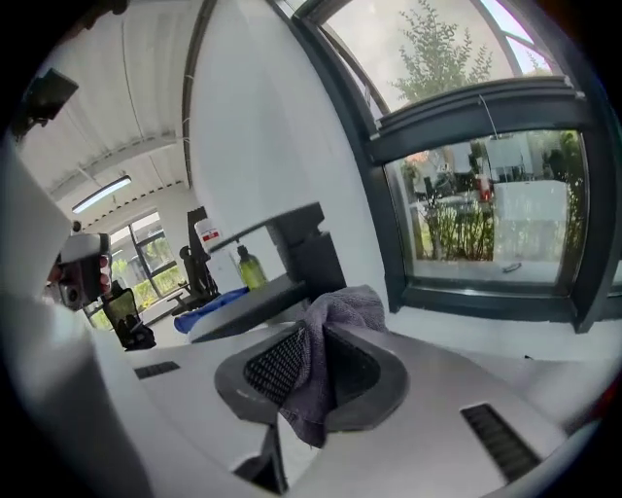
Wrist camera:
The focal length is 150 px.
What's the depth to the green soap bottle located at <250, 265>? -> 37 cm
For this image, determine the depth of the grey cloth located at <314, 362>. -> 10 cm
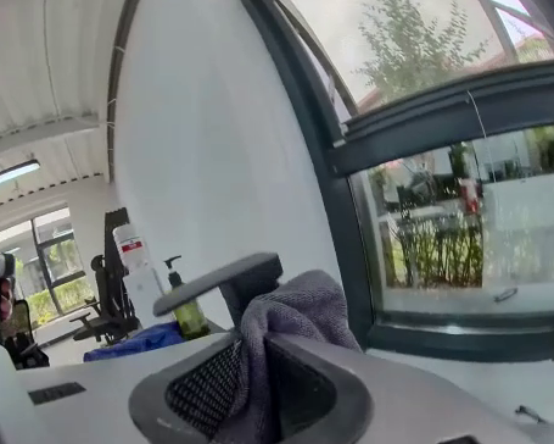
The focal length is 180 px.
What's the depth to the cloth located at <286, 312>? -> 10 cm
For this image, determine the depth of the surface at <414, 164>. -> 46 cm
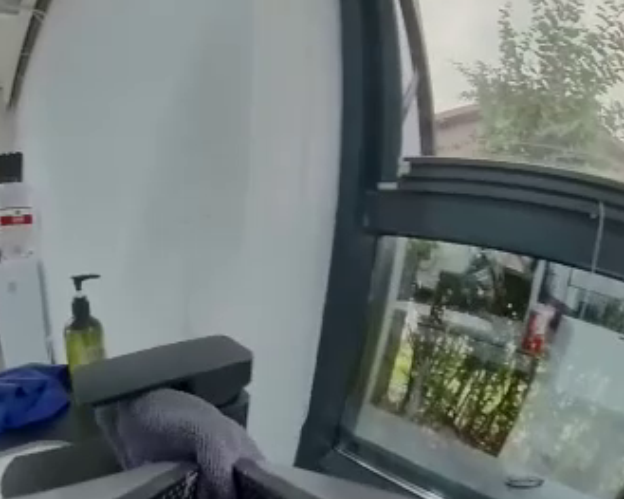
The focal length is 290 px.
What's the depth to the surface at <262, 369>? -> 40 cm
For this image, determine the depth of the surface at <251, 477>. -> 7 cm
